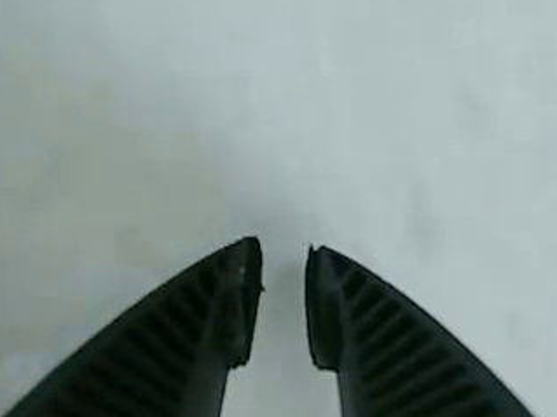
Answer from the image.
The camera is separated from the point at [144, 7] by 13.3 centimeters.
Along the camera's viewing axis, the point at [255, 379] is 14.4 centimeters out.
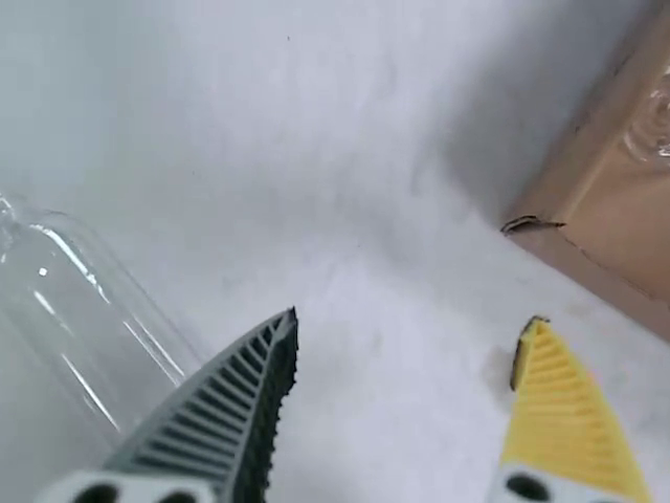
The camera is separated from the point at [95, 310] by 17.8 centimeters.
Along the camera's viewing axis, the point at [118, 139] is 17.3 centimeters out.
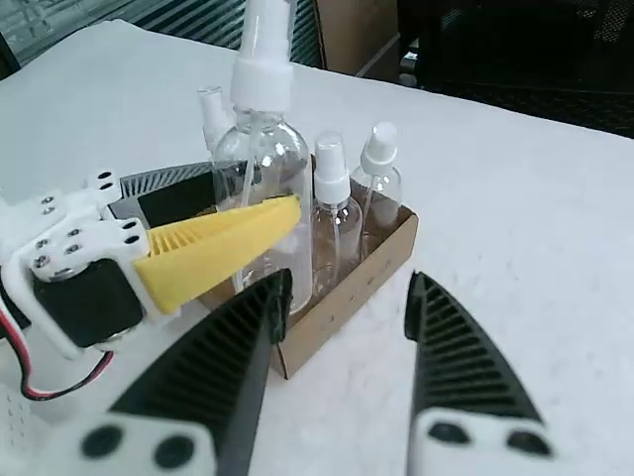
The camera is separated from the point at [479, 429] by 7.8 centimeters.
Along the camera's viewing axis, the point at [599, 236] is 39.2 centimeters out.
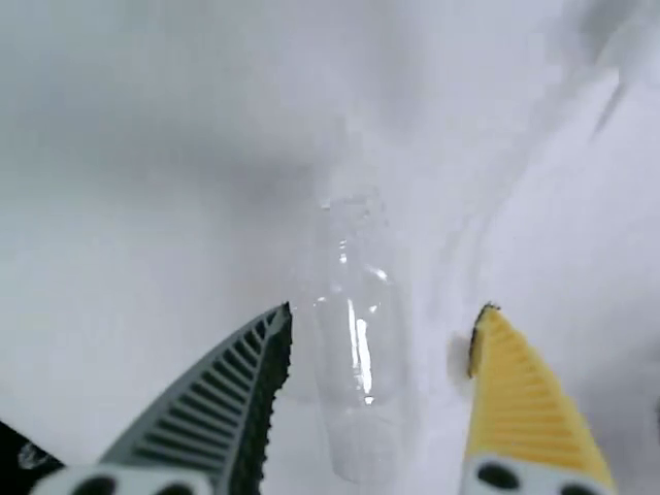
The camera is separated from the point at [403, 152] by 14.2 centimeters.
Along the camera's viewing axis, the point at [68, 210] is 15.1 centimeters out.
